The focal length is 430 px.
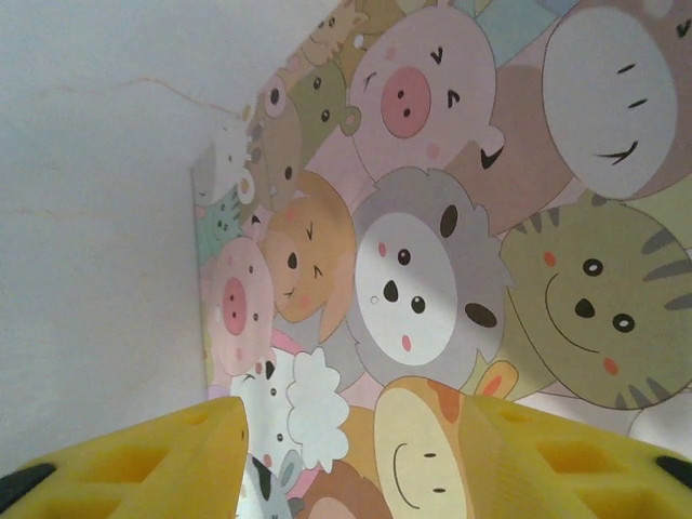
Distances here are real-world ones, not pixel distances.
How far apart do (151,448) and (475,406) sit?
0.196 ft

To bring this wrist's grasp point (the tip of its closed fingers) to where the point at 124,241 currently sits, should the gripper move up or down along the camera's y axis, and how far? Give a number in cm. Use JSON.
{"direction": "up", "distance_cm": 4.4}

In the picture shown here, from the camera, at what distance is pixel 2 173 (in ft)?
0.61

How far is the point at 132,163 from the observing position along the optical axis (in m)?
0.23

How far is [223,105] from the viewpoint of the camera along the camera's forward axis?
0.983 feet

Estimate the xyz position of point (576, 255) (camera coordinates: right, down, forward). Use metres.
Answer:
(0.052, -0.001, 0.095)

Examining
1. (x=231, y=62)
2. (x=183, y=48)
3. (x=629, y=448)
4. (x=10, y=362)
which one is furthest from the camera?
(x=231, y=62)

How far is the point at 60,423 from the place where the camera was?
0.17m

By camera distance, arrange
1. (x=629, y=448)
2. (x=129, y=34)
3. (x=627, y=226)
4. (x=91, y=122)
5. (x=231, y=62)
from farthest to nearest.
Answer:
(x=231, y=62), (x=129, y=34), (x=91, y=122), (x=627, y=226), (x=629, y=448)

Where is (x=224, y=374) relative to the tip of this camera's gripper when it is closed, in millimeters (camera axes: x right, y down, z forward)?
(-64, 24, 123)

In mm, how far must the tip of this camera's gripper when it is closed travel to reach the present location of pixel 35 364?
152

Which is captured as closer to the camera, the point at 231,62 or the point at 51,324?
the point at 51,324

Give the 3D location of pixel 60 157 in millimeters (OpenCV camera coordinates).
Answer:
(-141, -50, 207)

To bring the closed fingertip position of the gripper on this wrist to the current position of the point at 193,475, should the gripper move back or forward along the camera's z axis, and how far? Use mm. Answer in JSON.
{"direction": "back", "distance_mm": 29}

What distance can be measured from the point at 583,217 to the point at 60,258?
208 millimetres

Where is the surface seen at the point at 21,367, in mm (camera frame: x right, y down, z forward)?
(-131, 44, 169)

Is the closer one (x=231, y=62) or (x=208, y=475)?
(x=208, y=475)

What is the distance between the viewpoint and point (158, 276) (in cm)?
22.4

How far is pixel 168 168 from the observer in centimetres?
25.0

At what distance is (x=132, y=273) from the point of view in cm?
21.4

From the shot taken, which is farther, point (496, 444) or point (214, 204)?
point (214, 204)

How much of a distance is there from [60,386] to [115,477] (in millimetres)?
137

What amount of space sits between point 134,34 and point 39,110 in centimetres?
9.1

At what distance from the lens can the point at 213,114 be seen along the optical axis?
0.29 meters

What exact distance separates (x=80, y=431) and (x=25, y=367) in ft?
0.11

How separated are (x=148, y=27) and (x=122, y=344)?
0.21 m

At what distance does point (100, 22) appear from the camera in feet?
0.82
